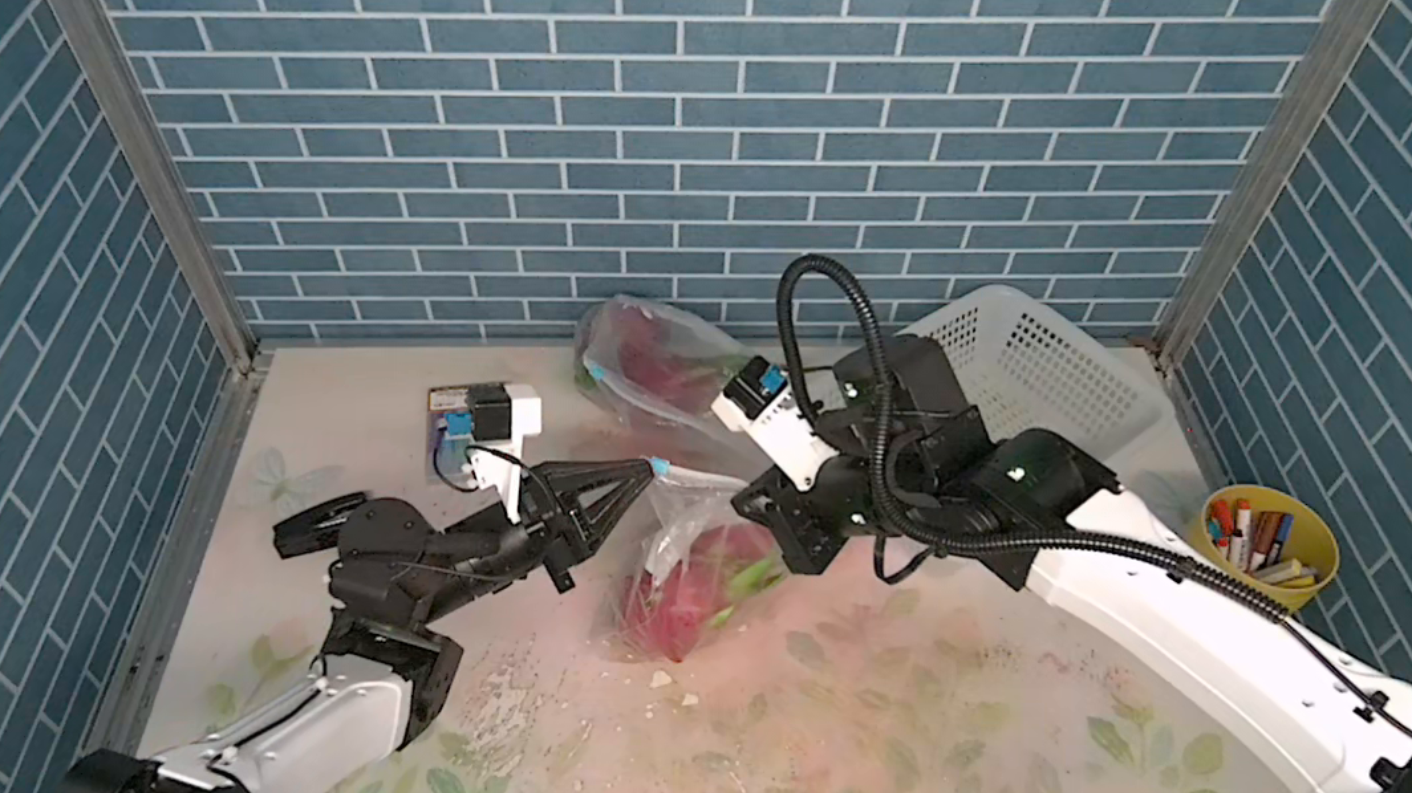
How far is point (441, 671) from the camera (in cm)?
66.2
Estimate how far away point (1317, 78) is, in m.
0.97
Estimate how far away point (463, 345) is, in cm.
127.1
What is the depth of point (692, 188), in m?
1.09
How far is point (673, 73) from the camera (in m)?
0.98
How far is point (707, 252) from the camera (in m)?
1.16
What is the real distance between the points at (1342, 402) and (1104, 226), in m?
0.31
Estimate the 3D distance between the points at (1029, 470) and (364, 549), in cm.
40.5
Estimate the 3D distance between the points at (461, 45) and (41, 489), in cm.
56.9
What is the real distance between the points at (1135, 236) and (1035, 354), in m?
0.18
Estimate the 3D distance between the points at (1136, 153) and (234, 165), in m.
0.98
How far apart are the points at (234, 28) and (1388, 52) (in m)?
1.09
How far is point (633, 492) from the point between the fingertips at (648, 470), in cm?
2.0
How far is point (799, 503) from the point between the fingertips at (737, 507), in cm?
10.4
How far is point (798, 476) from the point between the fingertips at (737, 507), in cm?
10.8
